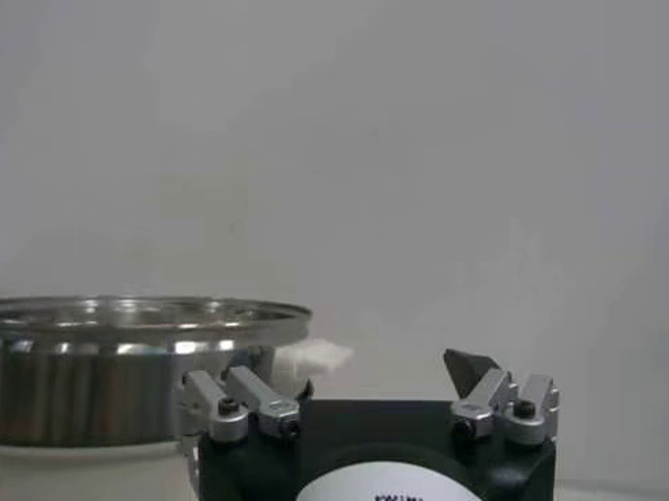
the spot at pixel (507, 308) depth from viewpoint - 572mm
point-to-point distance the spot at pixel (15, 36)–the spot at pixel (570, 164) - 993mm
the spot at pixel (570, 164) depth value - 560mm
